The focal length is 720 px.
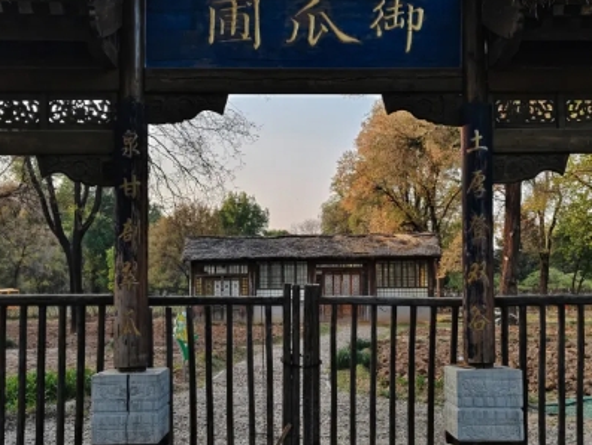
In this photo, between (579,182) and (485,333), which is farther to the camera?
(579,182)

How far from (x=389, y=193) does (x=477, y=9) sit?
2568 cm

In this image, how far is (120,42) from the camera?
5.59 m

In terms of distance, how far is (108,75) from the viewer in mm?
5626

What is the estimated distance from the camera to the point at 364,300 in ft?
20.6

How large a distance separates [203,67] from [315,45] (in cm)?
91

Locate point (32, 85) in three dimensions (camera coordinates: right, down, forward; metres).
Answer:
(-2.08, -1.08, 5.65)

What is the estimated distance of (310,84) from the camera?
5663mm

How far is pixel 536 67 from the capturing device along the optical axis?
18.9 feet

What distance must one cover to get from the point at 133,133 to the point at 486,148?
9.00 feet

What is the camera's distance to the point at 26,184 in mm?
19200

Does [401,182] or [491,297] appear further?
[401,182]

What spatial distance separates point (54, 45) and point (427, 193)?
84.4 ft

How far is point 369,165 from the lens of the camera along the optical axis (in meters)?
30.4

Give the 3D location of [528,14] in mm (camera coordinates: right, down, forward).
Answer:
(1634, -1461, 4989)

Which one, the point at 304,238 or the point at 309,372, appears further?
the point at 304,238

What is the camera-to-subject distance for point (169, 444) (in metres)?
6.01

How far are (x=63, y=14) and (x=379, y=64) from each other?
2410 mm

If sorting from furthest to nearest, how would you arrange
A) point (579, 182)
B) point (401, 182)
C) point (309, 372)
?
1. point (401, 182)
2. point (579, 182)
3. point (309, 372)

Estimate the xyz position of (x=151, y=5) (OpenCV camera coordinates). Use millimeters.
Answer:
(-1151, -1728, 5675)

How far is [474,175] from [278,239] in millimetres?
25070

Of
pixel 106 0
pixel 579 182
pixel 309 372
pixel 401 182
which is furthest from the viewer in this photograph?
pixel 401 182

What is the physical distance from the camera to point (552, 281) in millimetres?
57269
